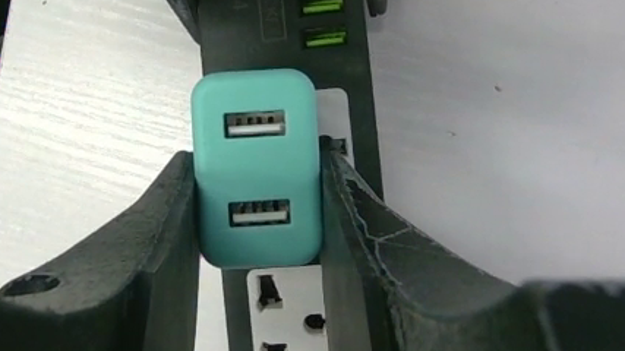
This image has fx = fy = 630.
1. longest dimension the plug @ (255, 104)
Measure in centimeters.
The longest measurement of the plug @ (255, 104) is around 4.0 centimetres.
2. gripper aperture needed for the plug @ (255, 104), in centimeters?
In reality, the plug @ (255, 104) is 2.5 centimetres wide.
